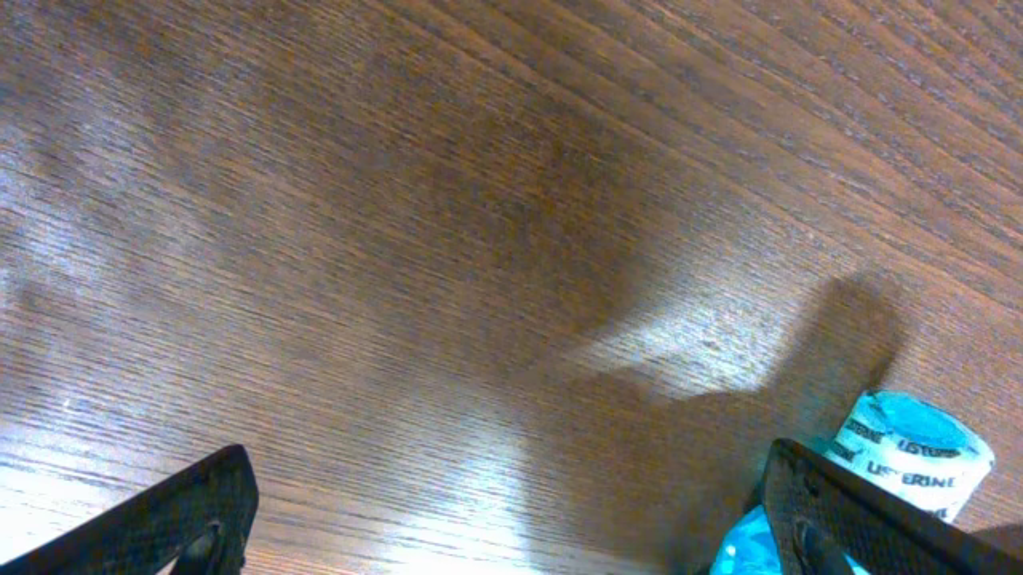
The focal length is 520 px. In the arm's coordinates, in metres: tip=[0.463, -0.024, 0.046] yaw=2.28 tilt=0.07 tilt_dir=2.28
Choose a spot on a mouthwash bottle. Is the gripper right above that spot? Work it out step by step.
Mouthwash bottle: at (903, 444)
Where the gripper would land: (496, 325)
Offset right in the picture ≈ 0.116 m
Offset up in the picture ≈ -0.032 m
Picture right, in the arm's axes = (cos(yaw), sin(yaw)) = (cos(2.28), sin(2.28)) = (-0.651, 0.759)
Picture up, in the arm's axes = (-sin(yaw), cos(yaw)) = (-0.759, -0.651)
Move = offset right · picture right + offset up · picture up = 0.116 · (-0.651, 0.759) + (-0.032) · (-0.759, -0.651) = (-0.051, 0.109) m
Target = tip + move = (0.463, -0.024) + (-0.051, 0.109) = (0.412, 0.085) m
Distance to move = √((-0.051)² + 0.109²) = 0.120 m
Lined up (within 0.02 m)? 0.120 ≥ 0.02, so no
